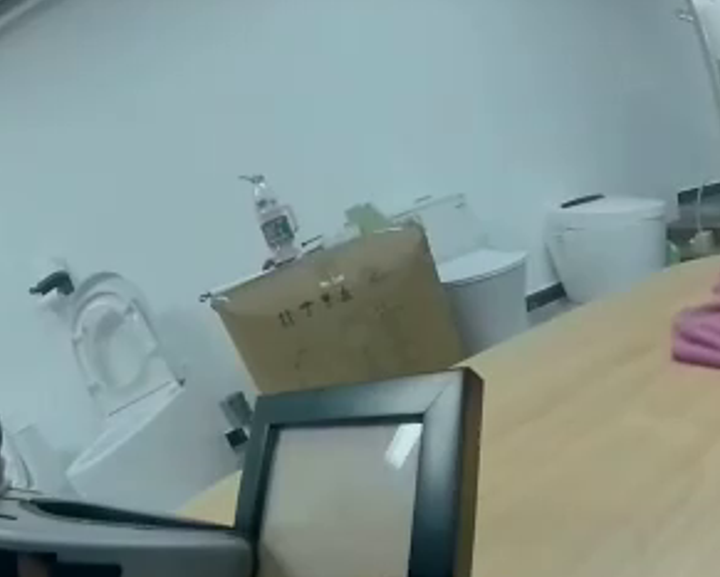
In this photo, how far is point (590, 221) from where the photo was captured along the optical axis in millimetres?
1457

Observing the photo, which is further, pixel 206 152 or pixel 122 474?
pixel 206 152

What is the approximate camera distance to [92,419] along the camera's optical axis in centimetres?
129.9

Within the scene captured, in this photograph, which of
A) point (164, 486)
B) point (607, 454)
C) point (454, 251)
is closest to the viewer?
point (607, 454)

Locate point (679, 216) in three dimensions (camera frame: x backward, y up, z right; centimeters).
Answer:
(-199.0, 61.4, 201.7)

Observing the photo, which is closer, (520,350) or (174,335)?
(520,350)

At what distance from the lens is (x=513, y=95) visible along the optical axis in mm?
1767

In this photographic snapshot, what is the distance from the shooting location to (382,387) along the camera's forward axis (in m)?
0.120

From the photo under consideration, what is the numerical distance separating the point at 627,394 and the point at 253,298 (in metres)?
0.819

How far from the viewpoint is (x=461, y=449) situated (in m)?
0.098

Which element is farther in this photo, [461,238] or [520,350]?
[461,238]

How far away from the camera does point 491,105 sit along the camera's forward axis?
5.739ft

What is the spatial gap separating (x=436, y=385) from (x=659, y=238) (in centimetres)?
172.4

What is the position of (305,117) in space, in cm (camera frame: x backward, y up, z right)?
(-163.1, 72.2, -23.8)

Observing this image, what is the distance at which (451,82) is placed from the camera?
171.6 cm

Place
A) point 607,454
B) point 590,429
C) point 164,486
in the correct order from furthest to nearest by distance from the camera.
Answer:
point 164,486 > point 590,429 > point 607,454

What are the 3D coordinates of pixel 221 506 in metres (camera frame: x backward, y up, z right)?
(-0.294, -0.185, -0.133)

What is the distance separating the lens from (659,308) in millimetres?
324

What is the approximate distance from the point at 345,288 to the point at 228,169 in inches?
38.65

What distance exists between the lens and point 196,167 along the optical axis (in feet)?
5.180

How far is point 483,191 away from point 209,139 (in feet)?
3.965

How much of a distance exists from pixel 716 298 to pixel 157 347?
1537 mm

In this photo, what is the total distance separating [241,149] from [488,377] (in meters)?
1.561
